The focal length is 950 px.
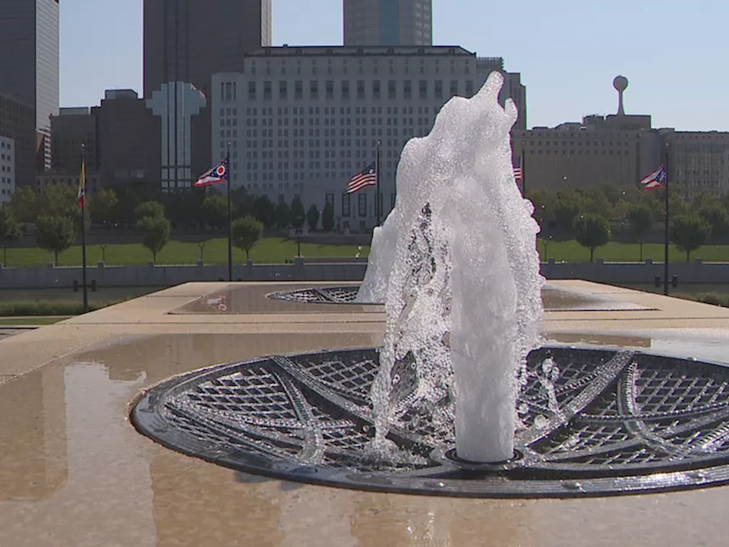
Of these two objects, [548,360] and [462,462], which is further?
[548,360]

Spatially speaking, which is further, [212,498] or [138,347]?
[138,347]

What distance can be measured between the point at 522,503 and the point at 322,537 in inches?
52.9

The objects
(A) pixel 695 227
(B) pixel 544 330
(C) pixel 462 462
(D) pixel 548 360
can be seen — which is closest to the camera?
(C) pixel 462 462

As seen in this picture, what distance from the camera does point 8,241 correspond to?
3106 inches

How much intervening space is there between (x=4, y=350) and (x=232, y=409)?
14.7 ft

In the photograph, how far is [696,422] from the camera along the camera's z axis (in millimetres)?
8667

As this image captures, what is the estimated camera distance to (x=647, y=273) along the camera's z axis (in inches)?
2191

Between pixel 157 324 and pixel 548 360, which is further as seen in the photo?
pixel 157 324

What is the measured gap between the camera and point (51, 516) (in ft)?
17.6

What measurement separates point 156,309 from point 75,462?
12.1 meters

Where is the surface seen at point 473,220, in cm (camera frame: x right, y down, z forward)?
(91, -44, 796)

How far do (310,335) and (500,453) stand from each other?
6764mm

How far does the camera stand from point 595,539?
4988mm

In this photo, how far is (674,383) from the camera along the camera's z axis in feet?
34.2

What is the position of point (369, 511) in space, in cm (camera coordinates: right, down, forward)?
(3, 138, 550)

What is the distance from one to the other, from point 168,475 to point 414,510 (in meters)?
1.78

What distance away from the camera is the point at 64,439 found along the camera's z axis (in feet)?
24.0

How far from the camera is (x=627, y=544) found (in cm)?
490

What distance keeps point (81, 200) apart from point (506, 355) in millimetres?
27074

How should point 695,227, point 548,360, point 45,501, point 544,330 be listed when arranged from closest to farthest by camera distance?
point 45,501 → point 548,360 → point 544,330 → point 695,227

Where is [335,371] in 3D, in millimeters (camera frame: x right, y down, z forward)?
(-344, 1146, 11121)

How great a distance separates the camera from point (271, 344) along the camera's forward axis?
12791 millimetres
